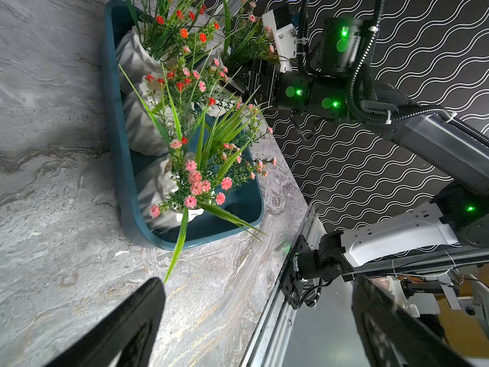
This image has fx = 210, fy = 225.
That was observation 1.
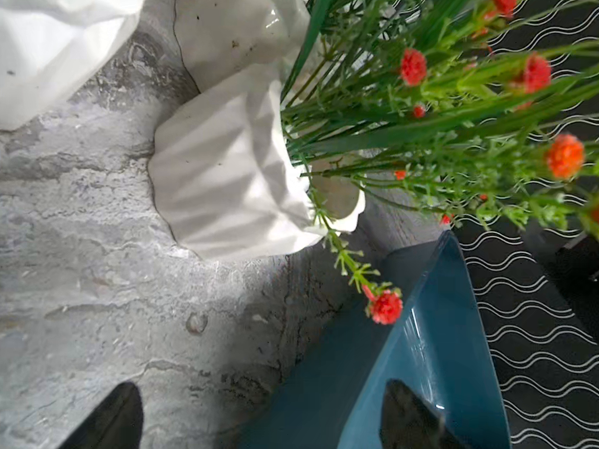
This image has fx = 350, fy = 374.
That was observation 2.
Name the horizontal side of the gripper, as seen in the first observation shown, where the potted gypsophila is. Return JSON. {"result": "left"}
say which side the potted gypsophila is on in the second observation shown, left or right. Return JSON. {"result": "right"}
